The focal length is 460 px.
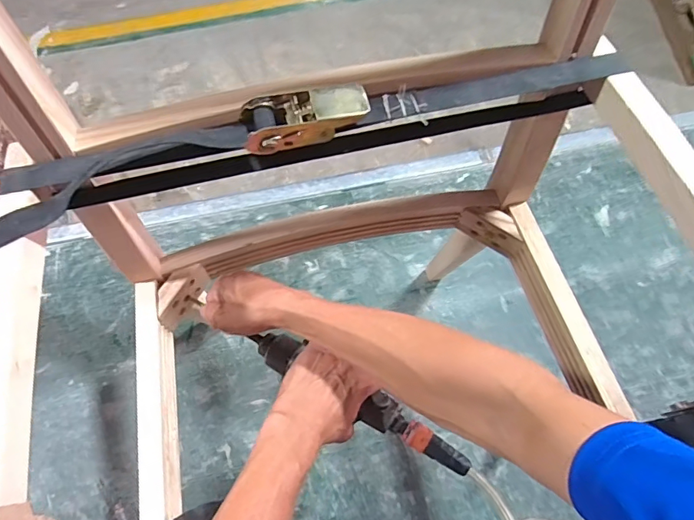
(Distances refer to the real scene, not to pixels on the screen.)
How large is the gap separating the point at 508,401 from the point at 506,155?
0.299 metres

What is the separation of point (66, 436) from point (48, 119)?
722mm

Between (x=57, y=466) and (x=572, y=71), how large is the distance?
99.5cm

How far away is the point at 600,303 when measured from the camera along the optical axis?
3.153ft

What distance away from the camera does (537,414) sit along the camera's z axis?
32.5cm

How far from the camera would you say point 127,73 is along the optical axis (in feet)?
6.514

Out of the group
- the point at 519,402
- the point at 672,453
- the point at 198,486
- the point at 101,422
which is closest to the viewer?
the point at 672,453

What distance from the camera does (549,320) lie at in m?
0.542

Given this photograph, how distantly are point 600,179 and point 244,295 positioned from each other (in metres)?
0.898

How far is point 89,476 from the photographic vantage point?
0.814m

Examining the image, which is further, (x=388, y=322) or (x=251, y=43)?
(x=251, y=43)

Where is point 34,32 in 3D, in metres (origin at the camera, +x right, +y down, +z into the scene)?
(-1.391, -1.011, 2.032)

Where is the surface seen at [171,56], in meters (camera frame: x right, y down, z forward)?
(-0.763, -0.880, 1.999)

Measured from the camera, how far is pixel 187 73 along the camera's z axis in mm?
2021

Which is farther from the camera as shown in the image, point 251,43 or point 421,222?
point 251,43

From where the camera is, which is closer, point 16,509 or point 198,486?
point 16,509

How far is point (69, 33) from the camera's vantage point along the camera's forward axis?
2.008m

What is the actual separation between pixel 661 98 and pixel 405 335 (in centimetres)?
206.1

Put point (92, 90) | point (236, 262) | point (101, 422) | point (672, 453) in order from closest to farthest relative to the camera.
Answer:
point (672, 453) < point (236, 262) < point (101, 422) < point (92, 90)

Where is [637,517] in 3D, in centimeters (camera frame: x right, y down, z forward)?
(15.7, 14.0, 25.0)

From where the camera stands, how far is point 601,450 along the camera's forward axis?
28.4 centimetres

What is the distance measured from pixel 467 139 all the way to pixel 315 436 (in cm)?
161.5

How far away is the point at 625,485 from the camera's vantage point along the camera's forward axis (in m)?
0.263
